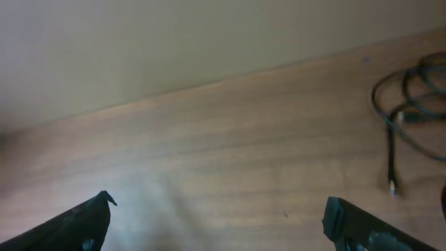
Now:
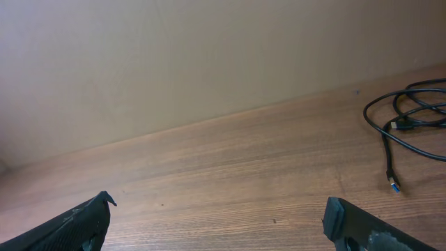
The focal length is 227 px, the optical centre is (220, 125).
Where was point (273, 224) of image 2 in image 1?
[285, 218]
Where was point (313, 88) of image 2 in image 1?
[319, 52]
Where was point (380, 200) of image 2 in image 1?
[380, 200]
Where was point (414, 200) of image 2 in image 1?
[410, 202]
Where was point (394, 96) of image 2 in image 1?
[404, 73]
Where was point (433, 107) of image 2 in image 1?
[442, 92]
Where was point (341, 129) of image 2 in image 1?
[348, 111]
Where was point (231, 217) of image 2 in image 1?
[245, 209]
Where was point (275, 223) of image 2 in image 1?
[287, 217]
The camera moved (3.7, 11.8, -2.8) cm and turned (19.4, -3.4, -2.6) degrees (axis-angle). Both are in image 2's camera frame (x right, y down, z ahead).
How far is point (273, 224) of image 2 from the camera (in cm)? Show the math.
Same point in image 1: (285, 218)
Lens distortion: small
Without the rotation = (285, 218) rotated by (-19.4, 3.4, 2.6) degrees = (310, 335)
Parallax in y = 335 − 224 = 111 px
Pixels from centre = 335 − 125 = 210 px
Depth = (focal length × move down − pixels from centre × move ahead) ÷ parallax = (227 × 11.8 − 210 × (-2.8)) ÷ 111 = (2678.6 − (-588)) ÷ 111 = 3266.6 ÷ 111 = 29.4 cm
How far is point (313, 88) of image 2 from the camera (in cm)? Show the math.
Same point in image 1: (319, 52)
Lens distortion: small
Without the rotation = (319, 52) rotated by (-19.4, 3.4, 2.6) degrees = (332, 135)
Parallax in y = 135 − 88 = 47 px
Pixels from centre = 135 − 125 = 10 px
Depth = (focal length × move down − pixels from centre × move ahead) ÷ parallax = (227 × 11.8 − 10 × (-2.8)) ÷ 47 = (2678.6 − (-28)) ÷ 47 = 2706.6 ÷ 47 = 57.6 cm
